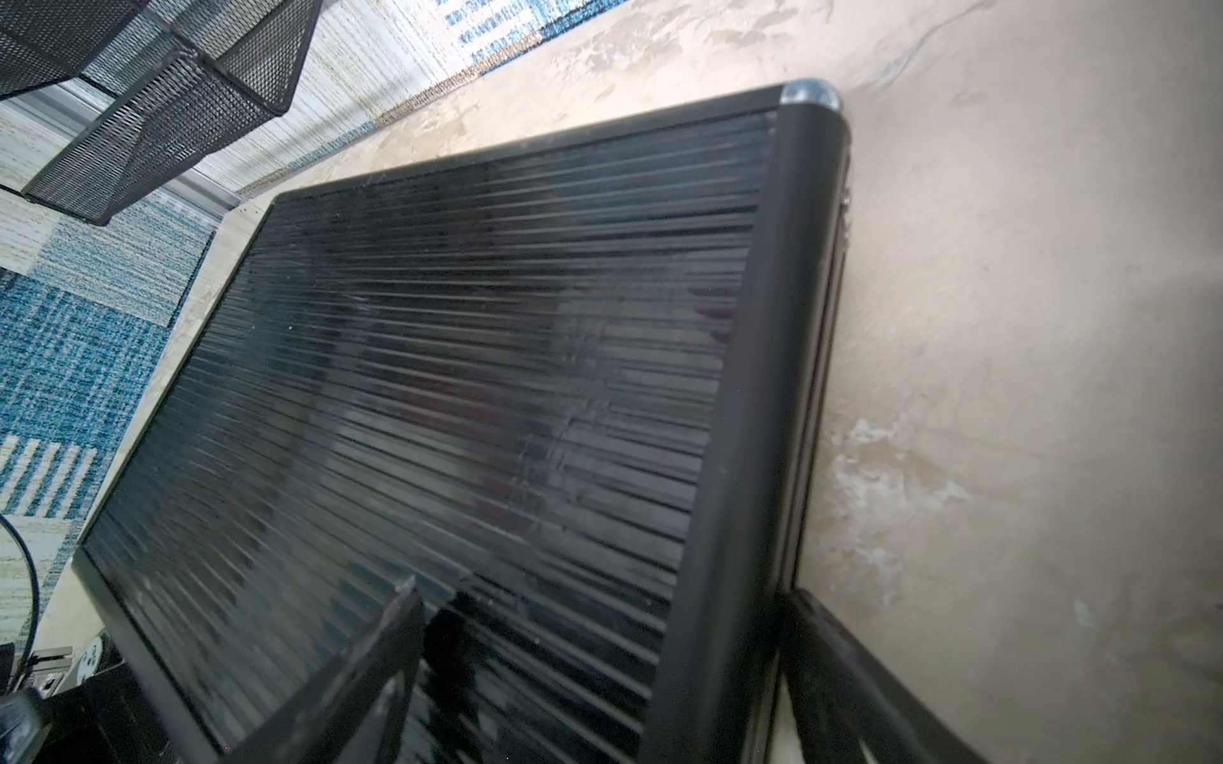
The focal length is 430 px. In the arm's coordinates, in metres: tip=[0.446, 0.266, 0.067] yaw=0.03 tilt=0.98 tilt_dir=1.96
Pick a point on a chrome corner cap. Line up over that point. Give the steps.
Chrome corner cap: at (800, 91)
Where the gripper would land: (607, 623)
Gap right in the picture: about 0.061 m
Gap up in the picture: about 0.119 m
Picture right, in the arm's axes = (cos(yaw), sin(yaw)) = (cos(0.03), sin(0.03)) = (1.000, 0.030)
Picture up, in the arm's axes = (-sin(yaw), cos(yaw)) = (-0.030, 1.000)
Move = gap right * picture right + gap up * picture up = 0.061 * (1.000, 0.030) + 0.119 * (-0.030, 1.000) = (0.057, 0.121) m
Target = tip + move = (0.446, 0.266) + (0.057, 0.121) = (0.503, 0.387) m
Distance to move = sqrt(0.057^2 + 0.121^2) = 0.134 m
Lined up to begin with (within 0.02 m)? 0.134 >= 0.02, so no
